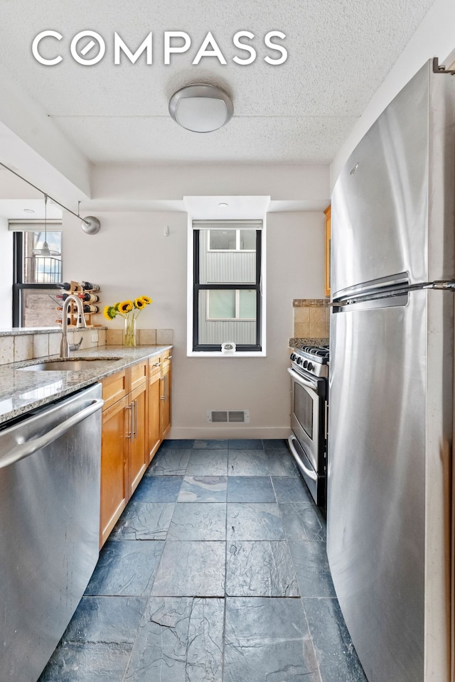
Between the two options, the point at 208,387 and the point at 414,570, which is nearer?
the point at 414,570

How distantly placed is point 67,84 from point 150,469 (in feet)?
8.34

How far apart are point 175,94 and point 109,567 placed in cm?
251

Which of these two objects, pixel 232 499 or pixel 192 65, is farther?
pixel 232 499

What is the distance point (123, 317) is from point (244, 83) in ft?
7.15

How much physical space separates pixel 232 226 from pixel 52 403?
9.33ft

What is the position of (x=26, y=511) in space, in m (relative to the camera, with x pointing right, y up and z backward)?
(-0.53, -0.45, -0.92)

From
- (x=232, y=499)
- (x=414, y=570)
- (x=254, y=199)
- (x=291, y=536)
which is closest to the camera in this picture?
(x=414, y=570)

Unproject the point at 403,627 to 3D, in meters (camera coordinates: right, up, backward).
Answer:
(0.41, -0.67, -0.81)

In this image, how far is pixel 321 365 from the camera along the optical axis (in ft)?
7.23

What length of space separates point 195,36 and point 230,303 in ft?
7.96

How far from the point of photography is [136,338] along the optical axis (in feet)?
11.0

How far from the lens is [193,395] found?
3396 mm

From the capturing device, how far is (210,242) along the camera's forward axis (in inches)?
148

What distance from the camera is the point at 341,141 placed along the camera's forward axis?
8.46 feet

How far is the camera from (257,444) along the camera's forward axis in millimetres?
3232

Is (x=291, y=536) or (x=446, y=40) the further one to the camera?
(x=291, y=536)

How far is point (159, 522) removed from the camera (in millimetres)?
1933

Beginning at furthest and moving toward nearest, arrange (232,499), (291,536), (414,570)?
(232,499) > (291,536) > (414,570)

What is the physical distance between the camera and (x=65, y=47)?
1720 mm

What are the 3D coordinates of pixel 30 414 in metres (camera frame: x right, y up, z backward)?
(-0.57, -0.21, -1.00)

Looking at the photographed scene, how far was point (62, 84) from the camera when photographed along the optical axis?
1972mm

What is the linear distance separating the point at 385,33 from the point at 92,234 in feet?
8.75
